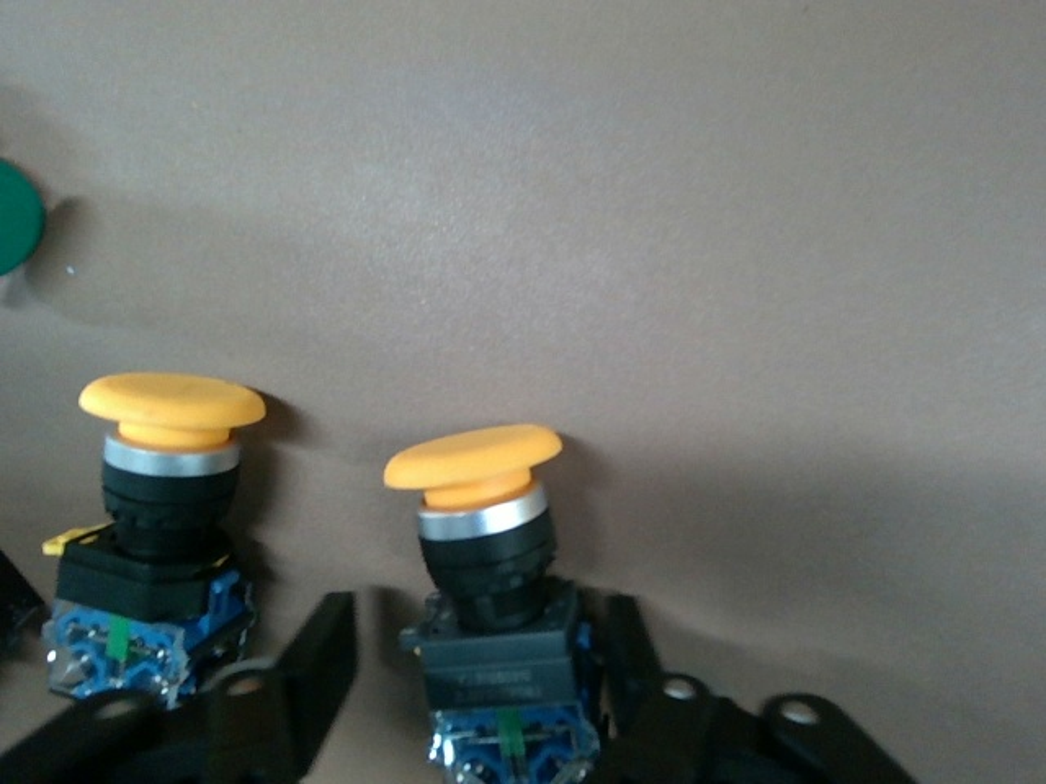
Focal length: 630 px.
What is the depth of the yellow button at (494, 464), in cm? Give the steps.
Real size: about 3.7 cm
Edge pixels: (390, 486), (558, 452)
Apparent size = sqrt((558 - 390)^2 + (486 - 452)^2) = 171 px
Depth = focal length * real size / apparent size = 630 * 3.7 / 171 = 13.6 cm
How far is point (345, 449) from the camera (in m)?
0.164
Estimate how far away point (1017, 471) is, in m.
0.139
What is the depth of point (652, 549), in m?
0.153
